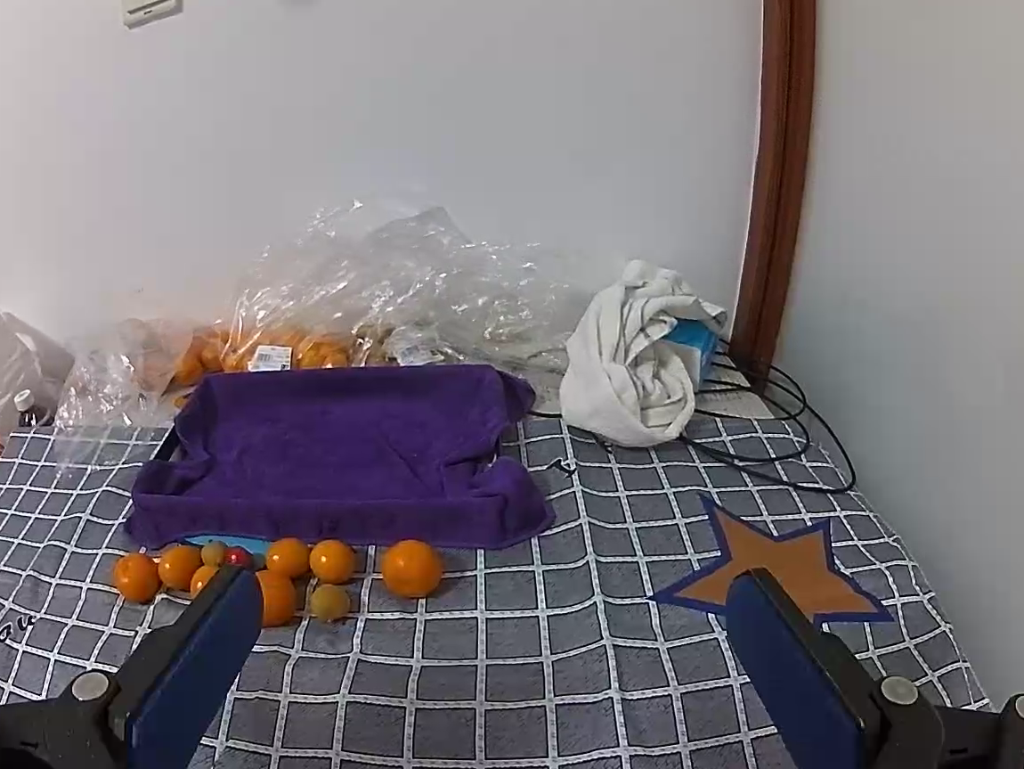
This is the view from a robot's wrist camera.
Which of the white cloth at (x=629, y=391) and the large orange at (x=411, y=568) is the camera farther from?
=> The white cloth.
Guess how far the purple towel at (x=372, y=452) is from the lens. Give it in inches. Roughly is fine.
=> Approximately 20 inches.
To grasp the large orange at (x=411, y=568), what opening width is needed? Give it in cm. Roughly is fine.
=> Approximately 4 centimetres.
